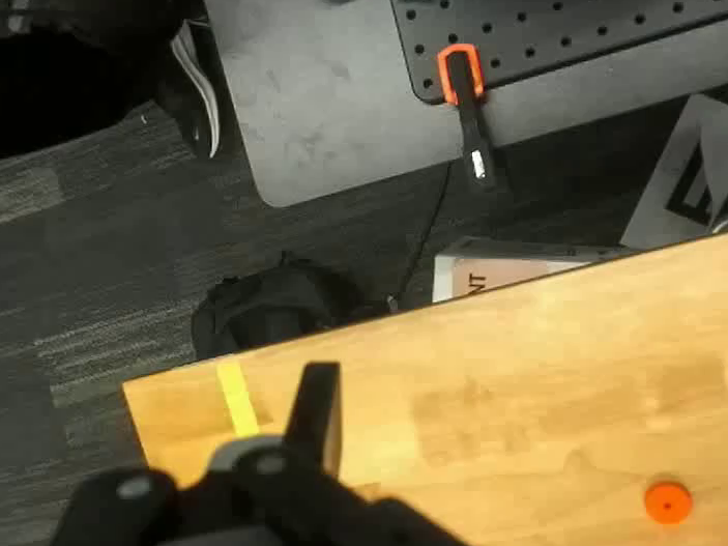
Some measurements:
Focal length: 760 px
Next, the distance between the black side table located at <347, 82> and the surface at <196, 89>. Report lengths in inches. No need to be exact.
33 inches

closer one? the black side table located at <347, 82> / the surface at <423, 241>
the black side table located at <347, 82>

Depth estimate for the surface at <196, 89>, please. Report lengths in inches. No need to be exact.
57 inches

